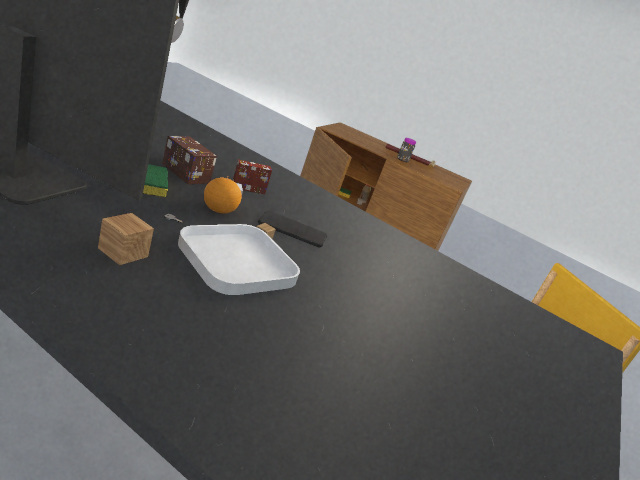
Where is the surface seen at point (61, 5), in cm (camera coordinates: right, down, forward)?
(-43.4, -39.4, 85.5)

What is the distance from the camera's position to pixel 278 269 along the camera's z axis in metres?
1.021

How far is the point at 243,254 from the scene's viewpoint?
1.028 metres

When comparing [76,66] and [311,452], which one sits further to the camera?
[76,66]

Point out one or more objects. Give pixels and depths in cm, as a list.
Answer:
- cube (125, 238): 84.7 cm
- tray (237, 258): 100.7 cm

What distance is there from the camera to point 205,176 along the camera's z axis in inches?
49.95

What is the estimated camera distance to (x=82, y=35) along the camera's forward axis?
856 millimetres

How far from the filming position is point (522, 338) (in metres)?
1.105

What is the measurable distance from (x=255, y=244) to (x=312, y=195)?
41.1 cm

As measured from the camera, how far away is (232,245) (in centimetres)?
104.6

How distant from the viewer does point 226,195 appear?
1.119 m

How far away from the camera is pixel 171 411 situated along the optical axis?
25.07 inches

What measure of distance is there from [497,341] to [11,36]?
3.540ft

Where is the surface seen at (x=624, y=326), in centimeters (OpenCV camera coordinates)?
(99.9, 28.4, 167.1)

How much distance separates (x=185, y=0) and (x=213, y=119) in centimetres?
363.0

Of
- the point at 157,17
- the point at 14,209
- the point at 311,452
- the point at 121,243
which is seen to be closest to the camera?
the point at 311,452

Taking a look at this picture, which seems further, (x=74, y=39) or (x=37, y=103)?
(x=37, y=103)

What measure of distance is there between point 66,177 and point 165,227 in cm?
24.0
